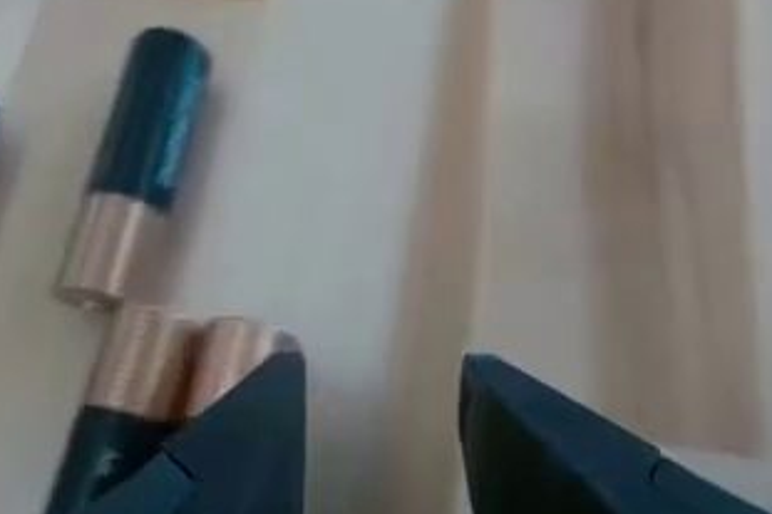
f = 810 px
How far is the copper-tipped battery at (140, 162) from me, looking through this camera in centimetres? Roughly is fine. Spell it out. thirteen centimetres
